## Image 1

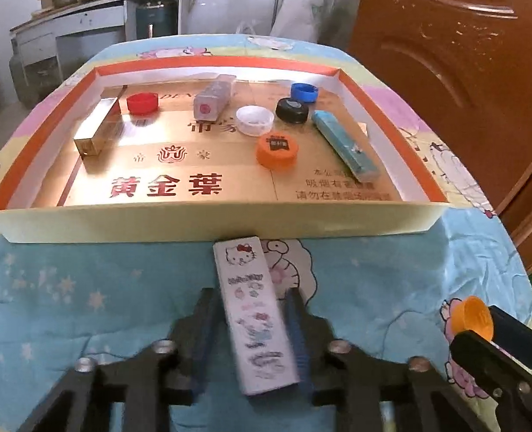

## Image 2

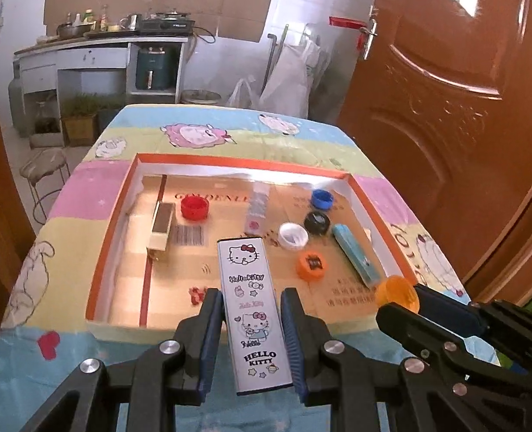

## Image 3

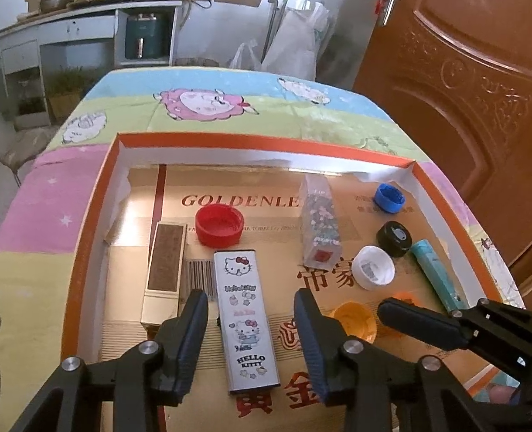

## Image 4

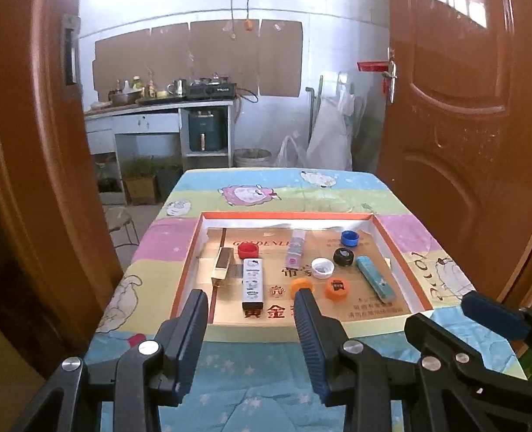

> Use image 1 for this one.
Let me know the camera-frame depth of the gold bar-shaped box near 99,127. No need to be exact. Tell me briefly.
Roughly 17 cm.
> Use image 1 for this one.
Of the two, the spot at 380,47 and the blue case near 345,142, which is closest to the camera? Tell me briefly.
Should be the blue case near 345,142.
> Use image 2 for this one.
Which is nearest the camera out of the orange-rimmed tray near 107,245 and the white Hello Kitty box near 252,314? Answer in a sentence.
The white Hello Kitty box is the nearer one.
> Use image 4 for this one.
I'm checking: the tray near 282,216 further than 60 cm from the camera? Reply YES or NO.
NO
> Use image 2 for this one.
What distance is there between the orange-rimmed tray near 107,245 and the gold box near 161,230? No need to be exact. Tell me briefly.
About 5 cm.
